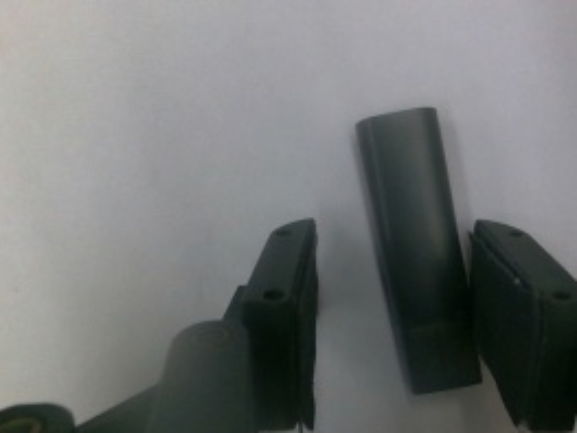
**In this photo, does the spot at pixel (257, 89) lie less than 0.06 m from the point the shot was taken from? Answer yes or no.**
No.

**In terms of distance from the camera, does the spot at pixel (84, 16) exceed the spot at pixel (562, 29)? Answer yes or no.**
Yes.

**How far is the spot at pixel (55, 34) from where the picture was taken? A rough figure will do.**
0.13 m.

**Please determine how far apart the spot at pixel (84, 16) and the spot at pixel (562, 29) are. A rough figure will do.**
0.12 m.

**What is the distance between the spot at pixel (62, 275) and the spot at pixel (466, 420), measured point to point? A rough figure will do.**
0.10 m.

